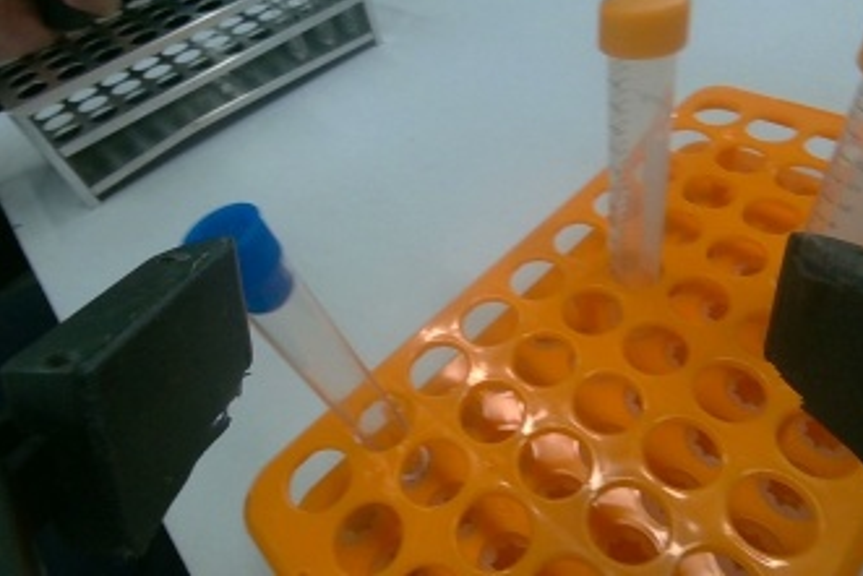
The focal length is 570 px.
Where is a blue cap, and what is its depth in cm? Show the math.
Pixel: (233, 222)
Edges: (210, 215), (285, 295)
Size in the image = √((285 − 210)² + (295 − 215)²) = 110 px
Real size ≈ 2.1 cm
Distance from the camera = focal length × real size / size in the image = 570 × 2.1 / 110 = 10.9 cm
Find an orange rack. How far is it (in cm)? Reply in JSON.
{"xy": [614, 452], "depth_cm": 14.3}
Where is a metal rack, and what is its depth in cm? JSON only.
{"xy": [246, 27], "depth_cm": 39.1}
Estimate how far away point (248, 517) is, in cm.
15.0
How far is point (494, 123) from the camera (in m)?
0.344
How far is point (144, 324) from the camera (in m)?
0.068
